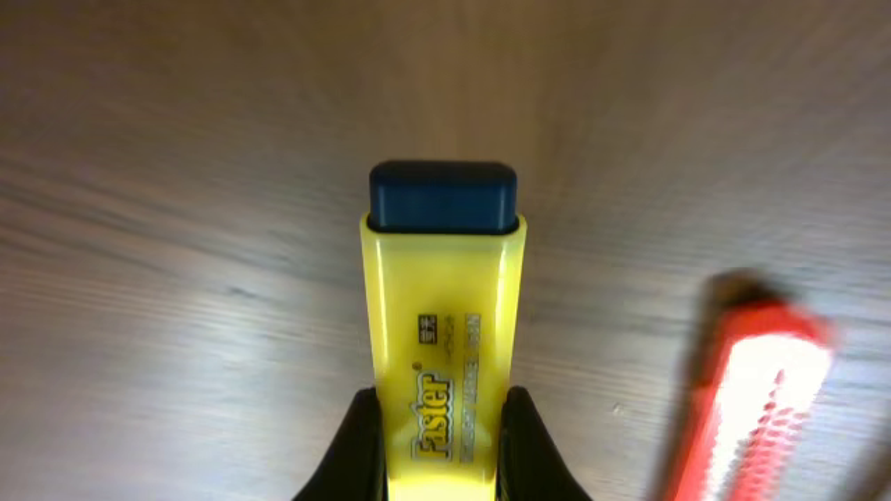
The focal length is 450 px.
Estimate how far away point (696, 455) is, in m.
0.136
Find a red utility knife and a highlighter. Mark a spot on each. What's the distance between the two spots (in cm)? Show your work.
Red utility knife: pixel (771, 356), depth ~ 11.7 cm
Highlighter: pixel (443, 227), depth ~ 6.9 cm
Difference in the image plane ~ 9.1 cm
Depth difference = 11.7 - 6.9 = 4.8 cm
Straight-line distance = sqrt(difference in the image plane**2 + depth difference**2) = sqrt(9.1**2 + 4.8**2) = 10.3 cm
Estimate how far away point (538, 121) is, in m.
0.107
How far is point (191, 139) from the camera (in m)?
0.117
